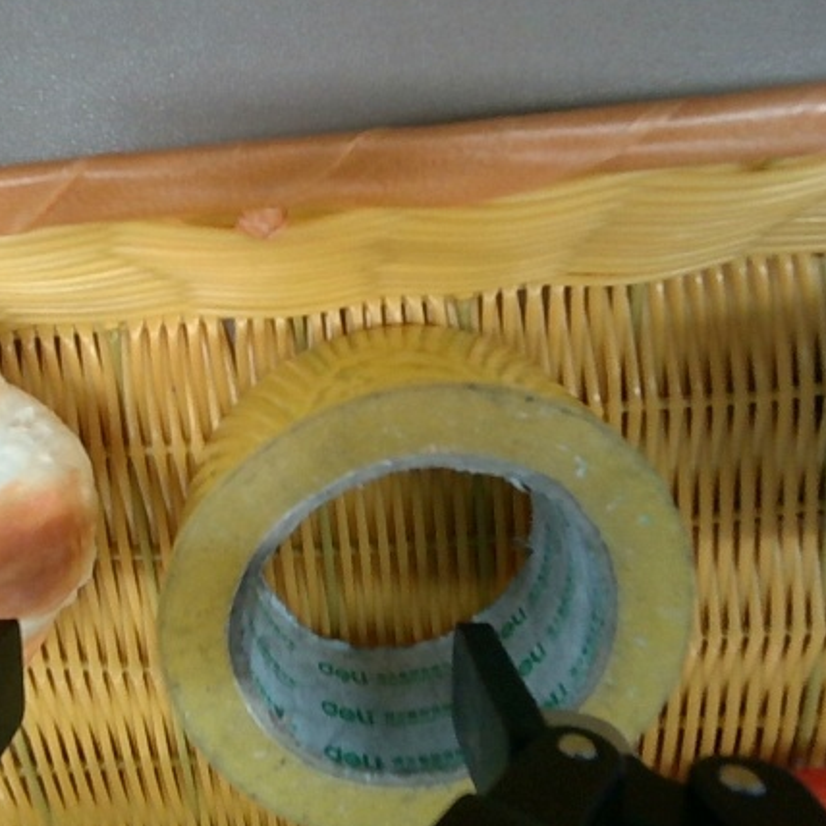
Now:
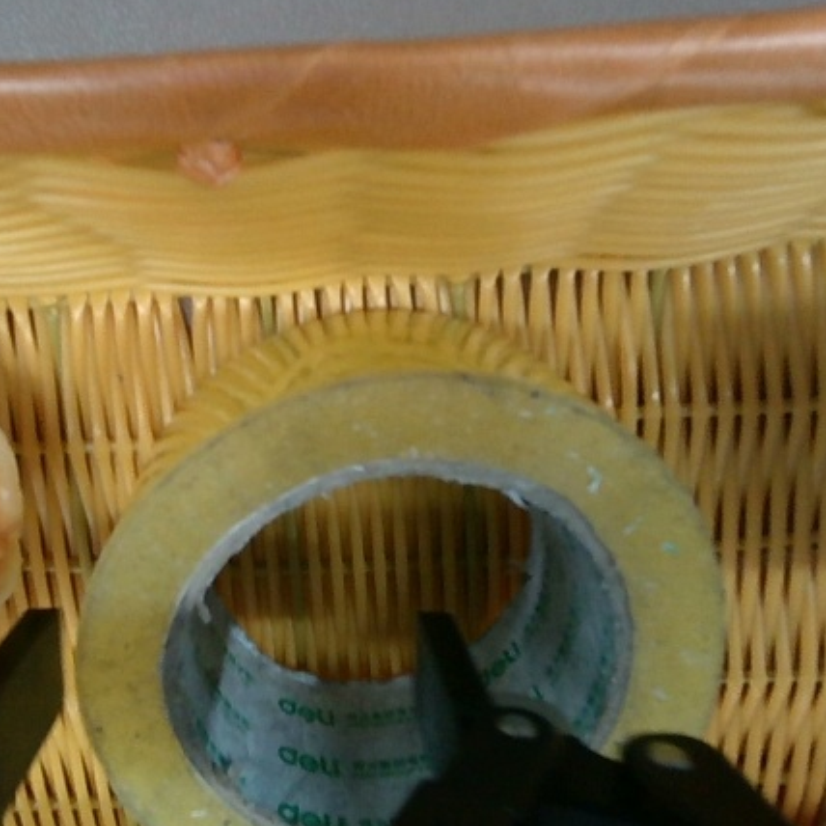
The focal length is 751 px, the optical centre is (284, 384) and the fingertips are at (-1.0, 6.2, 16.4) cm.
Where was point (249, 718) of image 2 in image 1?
[295, 678]
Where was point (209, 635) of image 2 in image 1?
[259, 608]
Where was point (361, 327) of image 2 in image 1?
[382, 341]
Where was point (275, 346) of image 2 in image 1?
[308, 360]
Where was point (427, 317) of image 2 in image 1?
[437, 330]
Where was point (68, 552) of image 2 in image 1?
[130, 542]
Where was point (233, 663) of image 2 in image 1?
[278, 632]
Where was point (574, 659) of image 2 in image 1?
[570, 617]
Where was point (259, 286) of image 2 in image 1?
[293, 308]
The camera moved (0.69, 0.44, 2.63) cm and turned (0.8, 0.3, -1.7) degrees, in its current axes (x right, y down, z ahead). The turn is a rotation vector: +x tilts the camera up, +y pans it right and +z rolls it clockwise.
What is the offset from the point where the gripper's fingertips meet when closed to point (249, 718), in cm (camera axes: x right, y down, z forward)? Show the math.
In image 1: (295, 678)
Lens distortion: small
Corrected for the turn = (295, 678) rotated by (-0.8, -0.3, 1.7) degrees = (282, 690)
Parallax in x = 282 - 249 = 33 px
Pixels from centre = 282 - 284 = -2 px
Depth = (focal length * move right - pixels from centre * move ahead) / parallax = (751 * 0.69 - (-2) * 2.63) / 33 = (518.19 - (-5.26)) / 33 = 523.45 / 33 = 15.9 cm
Right of the camera = (x - centre x) * depth / focal length = (249 - 284) * 15.9 / 751 = -0.7 cm
Down from the camera = (y - centre y) * depth / focal length = (718 - 384) * 15.9 / 751 = 7.1 cm
Offset = (right, down, depth) - fingertips = (-0.7, 7.1, 15.9) - (-1.0, 6.2, 16.4) = (0.3, 0.9, -0.5) cm
Between the fingers? yes
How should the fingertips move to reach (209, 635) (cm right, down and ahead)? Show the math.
In image 1: (259, 608)
Lens distortion: small
Corrected for the turn = (259, 608) rotated by (-0.8, -0.3, 1.7) degrees = (248, 619)
Parallax in x = 248 - 209 = 39 px
Pixels from centre = 248 - 284 = -36 px
Depth = (focal length * move right - pixels from centre * move ahead) / parallax = (751 * 0.69 - (-36) * 2.63) / 39 = (518.19 - (-94.68)) / 39 = 612.87 / 39 = 15.7 cm
Right of the camera = (x - centre x) * depth / focal length = (209 - 284) * 15.7 / 751 = -1.6 cm
Down from the camera = (y - centre y) * depth / focal length = (635 - 384) * 15.7 / 751 = 5.2 cm
Offset = (right, down, depth) - fingertips = (-1.6, 5.2, 15.7) - (-1.0, 6.2, 16.4) = (-0.6, -1.0, -0.7) cm
Between the fingers? maybe
